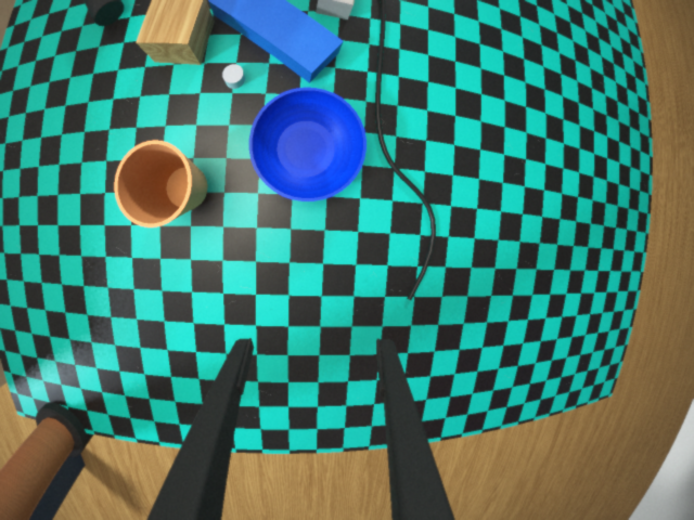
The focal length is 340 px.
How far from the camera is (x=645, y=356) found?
181.9cm

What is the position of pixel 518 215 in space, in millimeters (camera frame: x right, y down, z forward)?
(225, -59, 409)

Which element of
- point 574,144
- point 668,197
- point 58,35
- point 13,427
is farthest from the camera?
point 668,197

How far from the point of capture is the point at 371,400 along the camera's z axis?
1.366 feet

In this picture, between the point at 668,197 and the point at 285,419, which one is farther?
the point at 668,197

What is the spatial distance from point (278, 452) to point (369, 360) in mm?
183

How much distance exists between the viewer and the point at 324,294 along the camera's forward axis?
382 millimetres

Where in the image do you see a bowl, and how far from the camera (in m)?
(307, 144), 0.347 m

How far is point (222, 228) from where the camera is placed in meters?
0.350

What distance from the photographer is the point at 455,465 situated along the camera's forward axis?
1601 mm

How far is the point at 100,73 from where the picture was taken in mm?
290

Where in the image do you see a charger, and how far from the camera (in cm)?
(104, 11), 24.9 cm

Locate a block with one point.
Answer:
(282, 33)

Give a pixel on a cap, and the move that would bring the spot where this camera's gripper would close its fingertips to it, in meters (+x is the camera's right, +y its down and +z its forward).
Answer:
(233, 76), offset (-0.107, -0.214, 0.206)

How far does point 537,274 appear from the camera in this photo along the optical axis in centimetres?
43.0

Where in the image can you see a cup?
(157, 184)

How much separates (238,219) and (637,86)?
2.346 feet

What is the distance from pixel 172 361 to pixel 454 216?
1.247 feet

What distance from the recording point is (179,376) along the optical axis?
0.368 m

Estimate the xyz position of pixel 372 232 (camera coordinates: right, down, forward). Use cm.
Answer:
(2.8, -3.1, 37.9)

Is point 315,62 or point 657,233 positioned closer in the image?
point 315,62

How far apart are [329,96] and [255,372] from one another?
316 mm
